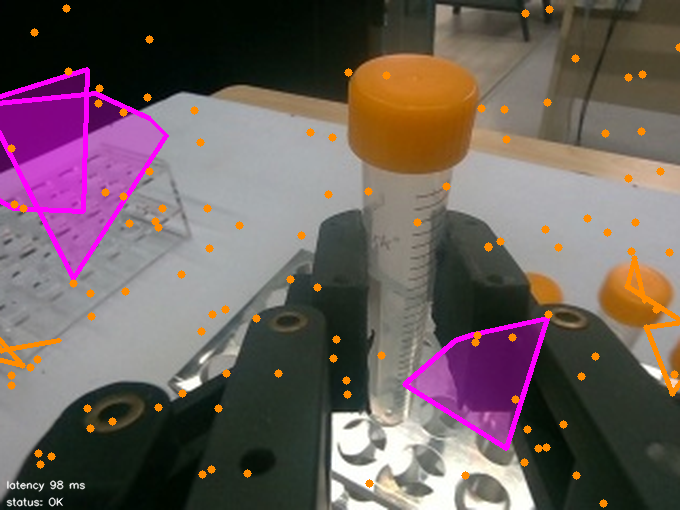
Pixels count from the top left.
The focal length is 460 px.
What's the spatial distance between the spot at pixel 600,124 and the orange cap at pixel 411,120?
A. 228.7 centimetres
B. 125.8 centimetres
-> A
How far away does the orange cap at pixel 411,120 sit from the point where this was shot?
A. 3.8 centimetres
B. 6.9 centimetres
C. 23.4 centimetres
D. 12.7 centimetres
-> B
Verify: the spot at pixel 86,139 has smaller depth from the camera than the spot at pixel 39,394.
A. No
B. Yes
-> A
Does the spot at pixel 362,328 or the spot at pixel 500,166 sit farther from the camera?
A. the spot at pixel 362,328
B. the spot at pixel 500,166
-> B
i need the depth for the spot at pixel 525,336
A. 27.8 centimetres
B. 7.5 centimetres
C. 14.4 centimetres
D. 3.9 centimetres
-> B
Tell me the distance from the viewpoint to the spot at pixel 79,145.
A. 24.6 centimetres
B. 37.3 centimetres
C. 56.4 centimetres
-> C
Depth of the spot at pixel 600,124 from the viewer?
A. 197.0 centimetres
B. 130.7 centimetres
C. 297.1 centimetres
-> A
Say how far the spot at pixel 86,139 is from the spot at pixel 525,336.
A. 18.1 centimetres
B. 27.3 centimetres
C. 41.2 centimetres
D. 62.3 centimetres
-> D
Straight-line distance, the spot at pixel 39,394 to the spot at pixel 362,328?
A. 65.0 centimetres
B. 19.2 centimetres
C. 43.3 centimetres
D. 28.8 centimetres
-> D
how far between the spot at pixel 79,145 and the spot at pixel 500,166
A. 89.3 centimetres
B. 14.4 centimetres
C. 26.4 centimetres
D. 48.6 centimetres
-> D
